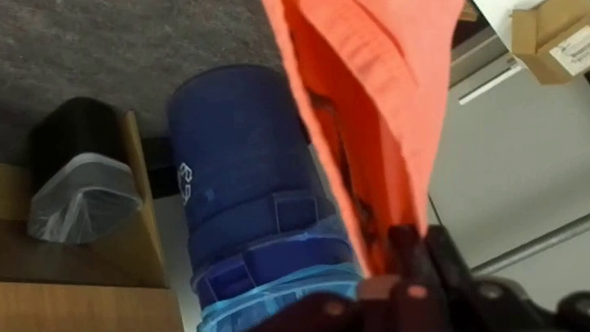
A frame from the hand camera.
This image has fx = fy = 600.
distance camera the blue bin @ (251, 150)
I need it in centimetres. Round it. About 205 cm
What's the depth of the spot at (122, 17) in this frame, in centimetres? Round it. About 185 cm
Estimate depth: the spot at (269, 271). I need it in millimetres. About 1882 mm
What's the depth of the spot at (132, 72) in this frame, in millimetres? About 2091 mm
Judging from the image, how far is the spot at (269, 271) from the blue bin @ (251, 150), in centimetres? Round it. About 43 cm
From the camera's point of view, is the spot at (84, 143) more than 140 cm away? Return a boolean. True
